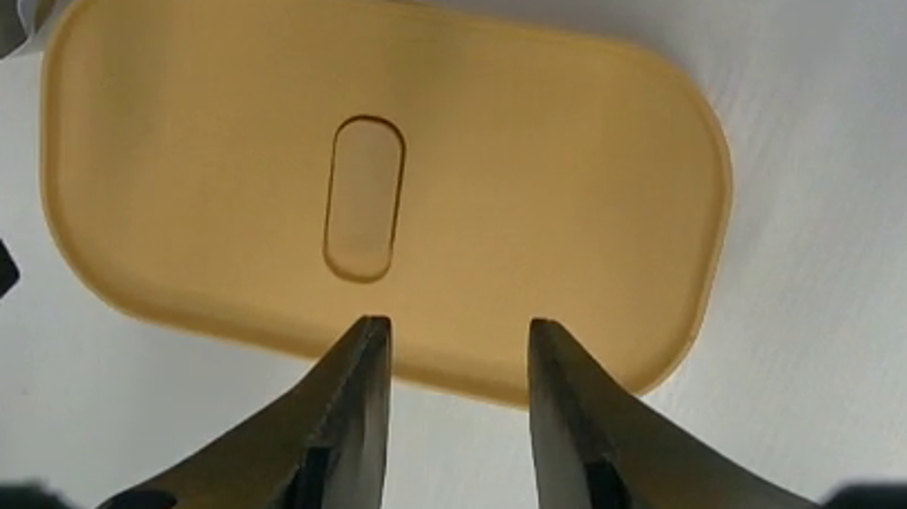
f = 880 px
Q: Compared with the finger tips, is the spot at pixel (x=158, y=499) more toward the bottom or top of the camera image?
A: bottom
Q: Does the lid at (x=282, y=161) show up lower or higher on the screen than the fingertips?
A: higher
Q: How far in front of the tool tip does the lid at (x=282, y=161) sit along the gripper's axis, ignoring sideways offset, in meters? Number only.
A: 0.083
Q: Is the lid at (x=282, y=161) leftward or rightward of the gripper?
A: left
